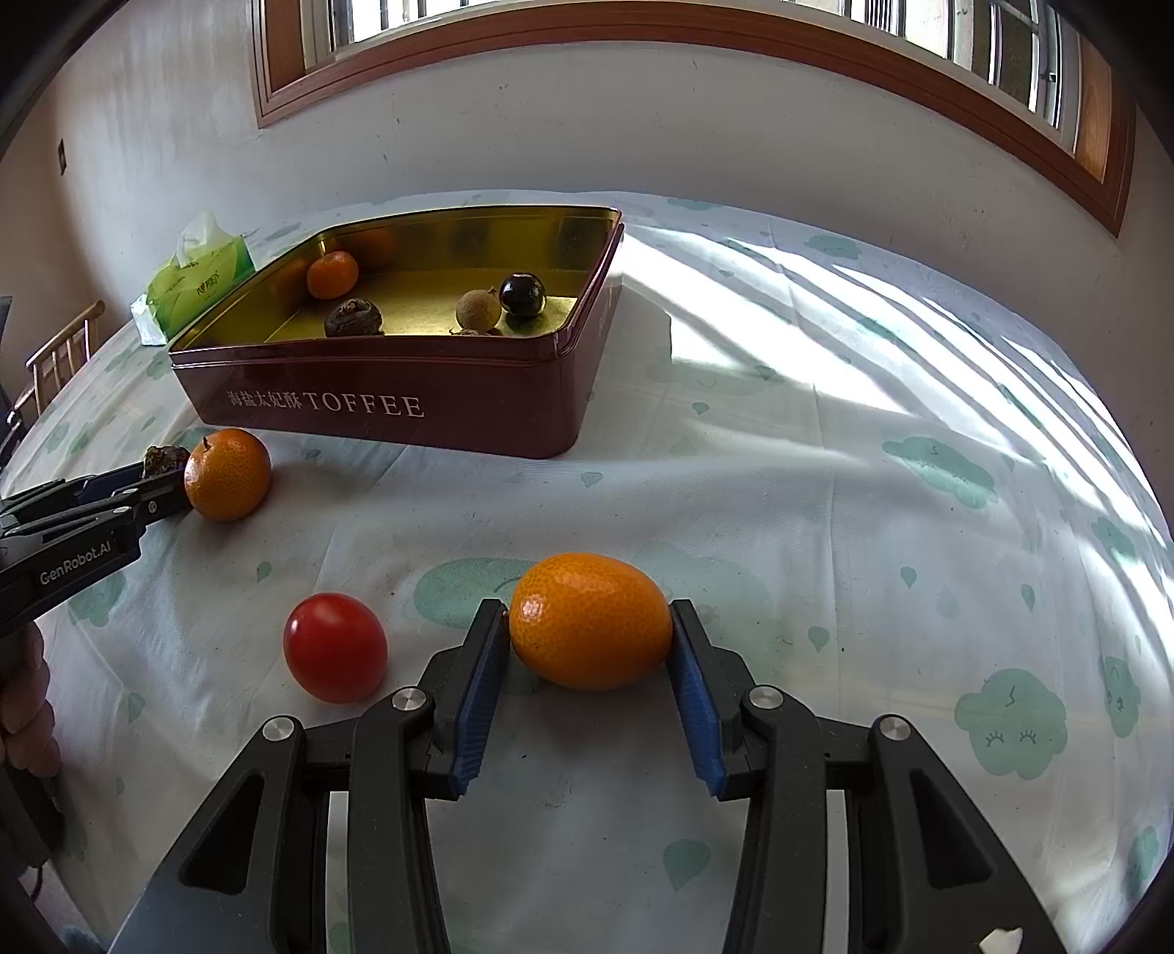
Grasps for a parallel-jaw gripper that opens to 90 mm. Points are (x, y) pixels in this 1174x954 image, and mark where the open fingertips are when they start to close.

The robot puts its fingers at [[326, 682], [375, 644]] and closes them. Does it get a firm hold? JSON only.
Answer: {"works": false, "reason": "too_narrow"}

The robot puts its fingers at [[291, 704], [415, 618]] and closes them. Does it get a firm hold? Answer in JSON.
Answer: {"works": true}

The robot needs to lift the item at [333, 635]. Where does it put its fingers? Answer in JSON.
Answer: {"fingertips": [[300, 729], [398, 591]]}

